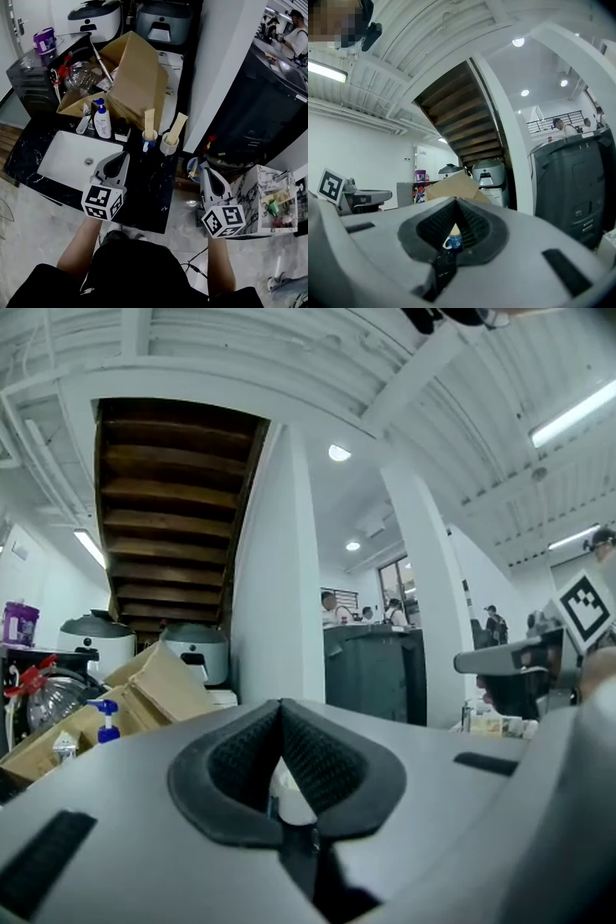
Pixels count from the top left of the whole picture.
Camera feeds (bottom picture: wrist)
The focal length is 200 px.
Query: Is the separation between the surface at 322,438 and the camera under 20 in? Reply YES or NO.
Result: NO
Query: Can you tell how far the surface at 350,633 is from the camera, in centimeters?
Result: roughly 91.7 cm
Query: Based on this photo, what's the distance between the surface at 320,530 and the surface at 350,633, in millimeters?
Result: roughly 5521 mm
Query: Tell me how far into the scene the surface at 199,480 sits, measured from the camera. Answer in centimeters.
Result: roughly 122.3 cm
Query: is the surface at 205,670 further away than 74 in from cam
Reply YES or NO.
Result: NO
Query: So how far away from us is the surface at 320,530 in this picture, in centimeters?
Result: roughly 573.3 cm
